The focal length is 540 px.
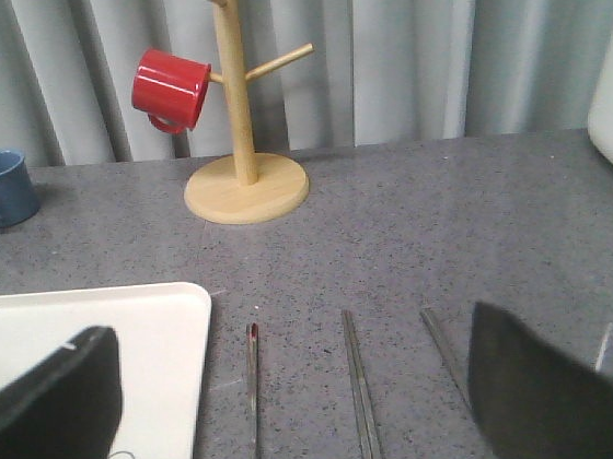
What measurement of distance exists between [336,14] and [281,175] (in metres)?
0.206

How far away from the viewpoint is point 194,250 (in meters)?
0.555

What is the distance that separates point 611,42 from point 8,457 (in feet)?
2.262

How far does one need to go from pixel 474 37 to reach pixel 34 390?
0.695 meters

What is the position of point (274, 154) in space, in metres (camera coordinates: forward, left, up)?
(0.698, 0.042, 0.098)

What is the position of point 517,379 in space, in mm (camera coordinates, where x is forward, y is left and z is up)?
(98, -37, -27)

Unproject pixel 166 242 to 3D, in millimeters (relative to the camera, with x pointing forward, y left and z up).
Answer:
(570, 149, -13)

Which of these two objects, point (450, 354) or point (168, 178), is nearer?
point (450, 354)

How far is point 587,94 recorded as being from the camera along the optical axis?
0.711 meters

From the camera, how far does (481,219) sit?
1.882 ft

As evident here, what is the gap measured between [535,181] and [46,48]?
0.597 m

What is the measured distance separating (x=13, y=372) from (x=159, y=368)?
118 mm

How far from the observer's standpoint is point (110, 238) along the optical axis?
22.78 inches

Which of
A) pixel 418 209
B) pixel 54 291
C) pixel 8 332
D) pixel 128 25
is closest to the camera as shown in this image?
pixel 8 332

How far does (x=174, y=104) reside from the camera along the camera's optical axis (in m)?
0.554

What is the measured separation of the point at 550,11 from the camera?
2.136ft

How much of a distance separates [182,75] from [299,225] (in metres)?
0.199

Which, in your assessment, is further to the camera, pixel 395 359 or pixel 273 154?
pixel 273 154

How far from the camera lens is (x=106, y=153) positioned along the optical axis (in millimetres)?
731

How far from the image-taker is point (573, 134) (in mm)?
719

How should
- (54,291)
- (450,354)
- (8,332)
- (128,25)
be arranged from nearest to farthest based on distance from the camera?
(450,354)
(8,332)
(54,291)
(128,25)

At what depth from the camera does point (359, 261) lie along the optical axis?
1.727 ft

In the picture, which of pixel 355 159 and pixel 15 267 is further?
pixel 355 159
